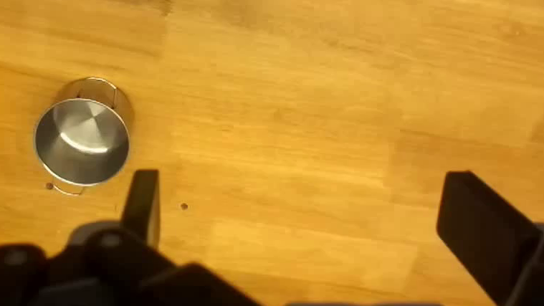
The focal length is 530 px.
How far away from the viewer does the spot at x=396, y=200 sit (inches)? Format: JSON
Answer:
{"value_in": 25.8}
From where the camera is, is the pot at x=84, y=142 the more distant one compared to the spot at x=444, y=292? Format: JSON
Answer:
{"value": false}
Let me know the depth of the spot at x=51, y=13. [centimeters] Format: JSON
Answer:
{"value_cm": 49.7}
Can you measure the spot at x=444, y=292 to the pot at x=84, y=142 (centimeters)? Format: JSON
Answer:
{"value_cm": 50.3}
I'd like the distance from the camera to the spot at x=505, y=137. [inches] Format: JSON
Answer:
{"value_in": 25.0}
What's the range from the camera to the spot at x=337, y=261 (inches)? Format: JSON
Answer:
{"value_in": 27.2}
